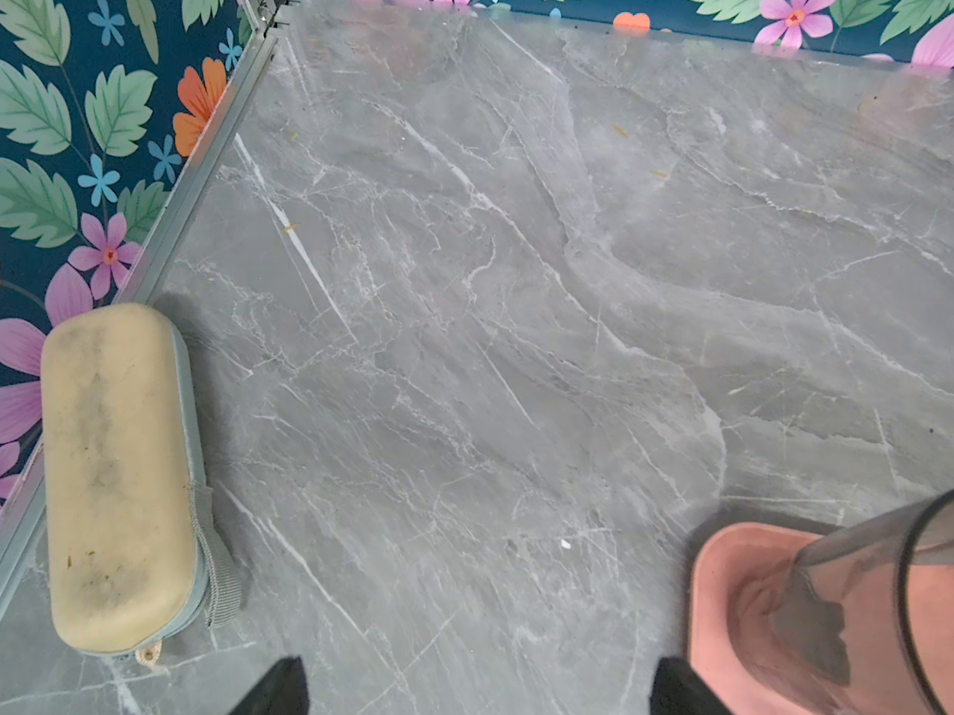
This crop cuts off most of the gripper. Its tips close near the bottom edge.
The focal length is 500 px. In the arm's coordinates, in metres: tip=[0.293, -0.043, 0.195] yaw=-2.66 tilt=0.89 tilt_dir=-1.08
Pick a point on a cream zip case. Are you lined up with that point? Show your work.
Cream zip case: pixel (115, 475)
Going straight down, the gripper lands at: (482, 662)
Gap right in the image ≈ -0.185 m
Gap up in the image ≈ 0.083 m
Image right, in the arm's axes = (cos(yaw), sin(yaw)) = (cos(-2.66), sin(-2.66)) = (-0.886, -0.463)
Image up, in the arm's axes = (-sin(yaw), cos(yaw)) = (0.463, -0.886)
Move = gap right × image right + gap up × image up = -0.185 × (-0.886, -0.463) + 0.083 × (0.463, -0.886) = (0.202, 0.012) m
New position = tip + move = (0.293, -0.043) + (0.202, 0.012) = (0.495, -0.031) m
Length of the move = √(0.202² + 0.012²) = 0.202 m
Lined up (within 0.02 m)? 0.202 ≥ 0.02, so no
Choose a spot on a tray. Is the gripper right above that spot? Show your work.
Tray: pixel (712, 608)
Going straight down, the gripper lands at: (482, 662)
Gap right in the image ≈ 0.121 m
Gap up in the image ≈ 0.022 m
Image right, in the arm's axes = (cos(yaw), sin(yaw)) = (cos(-2.66), sin(-2.66)) = (-0.886, -0.463)
Image up, in the arm's axes = (-sin(yaw), cos(yaw)) = (0.463, -0.886)
Move = gap right × image right + gap up × image up = 0.121 × (-0.886, -0.463) + 0.022 × (0.463, -0.886) = (-0.097, -0.076) m
New position = tip + move = (0.293, -0.043) + (-0.097, -0.076) = (0.196, -0.119) m
Length of the move = √((-0.097)² + (-0.076)²) = 0.123 m
Lined up (within 0.02 m)? 0.123 ≥ 0.02, so no
